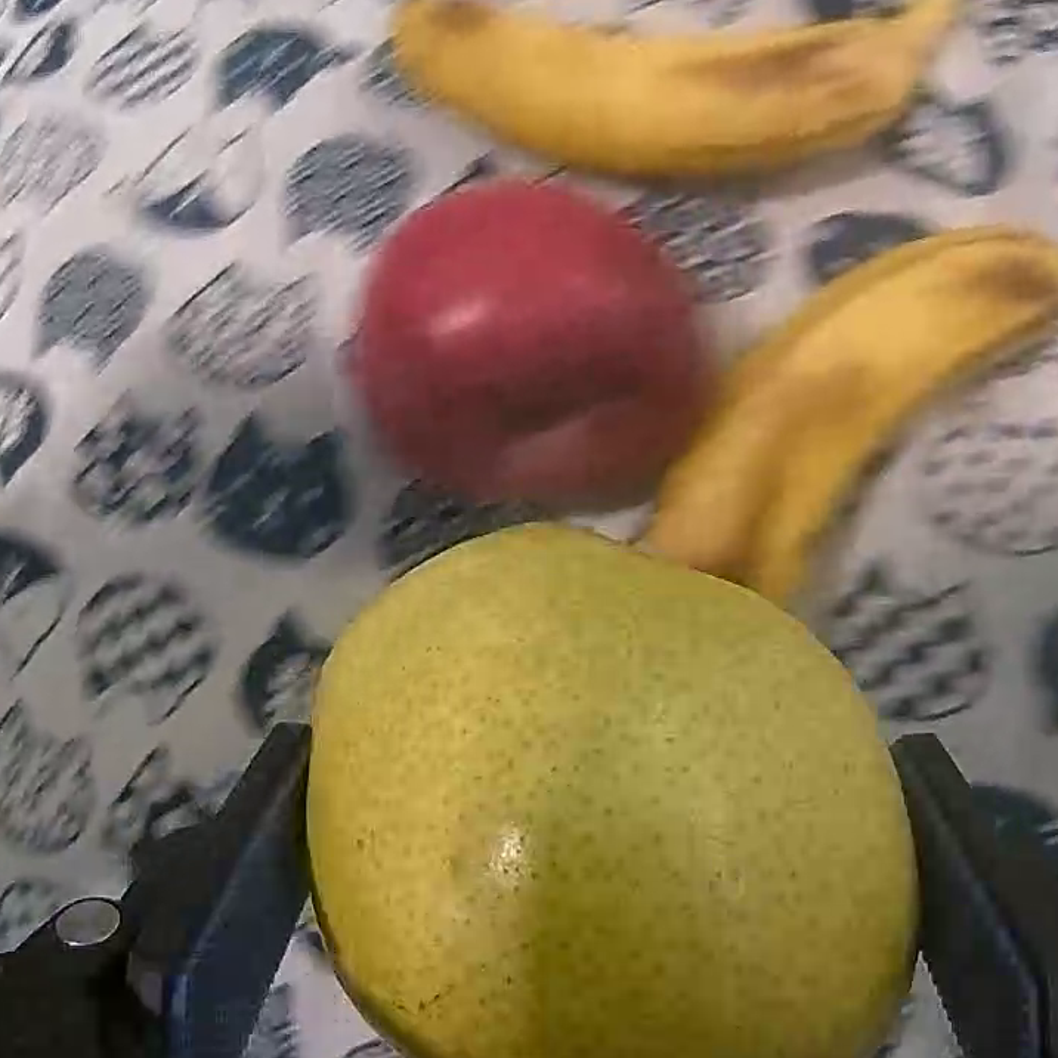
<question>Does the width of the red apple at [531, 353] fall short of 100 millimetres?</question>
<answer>Yes.</answer>
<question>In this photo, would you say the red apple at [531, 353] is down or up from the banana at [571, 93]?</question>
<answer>Down.</answer>
